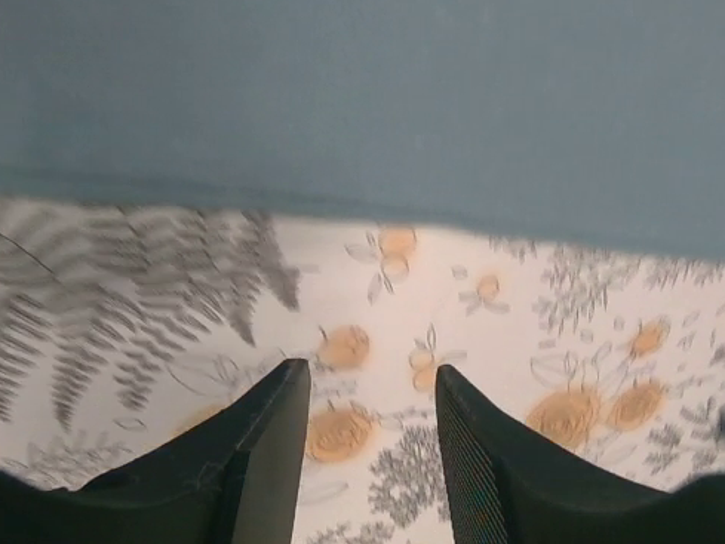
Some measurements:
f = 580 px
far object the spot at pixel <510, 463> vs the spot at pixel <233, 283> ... the spot at pixel <233, 283>
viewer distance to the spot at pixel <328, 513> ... 24.1 cm
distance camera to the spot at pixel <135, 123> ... 15.8 cm
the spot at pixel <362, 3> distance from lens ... 16.1 cm
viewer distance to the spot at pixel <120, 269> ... 17.3 cm
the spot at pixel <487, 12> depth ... 17.1 cm
